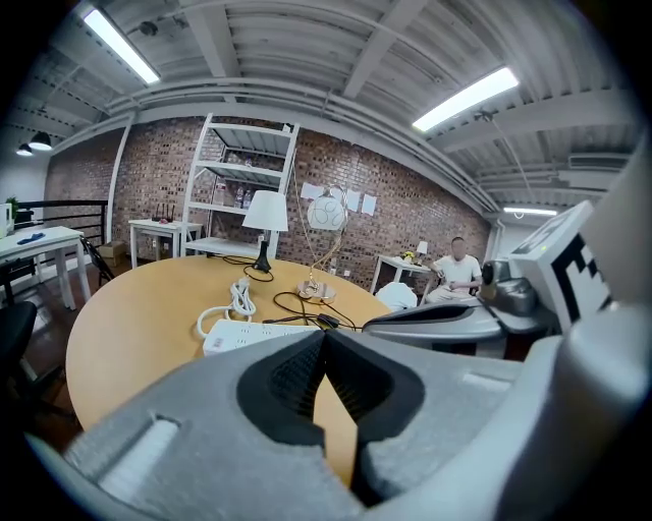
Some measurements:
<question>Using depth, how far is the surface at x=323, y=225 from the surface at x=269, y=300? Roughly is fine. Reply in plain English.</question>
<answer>Roughly 1ft.</answer>
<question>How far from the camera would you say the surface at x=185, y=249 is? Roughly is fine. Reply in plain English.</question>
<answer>Estimated at 4ft.</answer>
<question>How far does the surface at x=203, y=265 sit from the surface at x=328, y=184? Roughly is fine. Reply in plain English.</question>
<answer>Roughly 6ft in a straight line.</answer>
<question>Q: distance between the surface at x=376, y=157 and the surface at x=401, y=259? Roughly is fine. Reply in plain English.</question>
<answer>roughly 6ft</answer>
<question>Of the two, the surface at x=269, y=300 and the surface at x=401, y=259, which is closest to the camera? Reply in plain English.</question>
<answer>The surface at x=269, y=300 is nearer the lens.</answer>
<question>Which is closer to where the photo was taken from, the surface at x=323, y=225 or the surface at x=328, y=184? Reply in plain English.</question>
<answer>The surface at x=323, y=225, by the look of it.</answer>
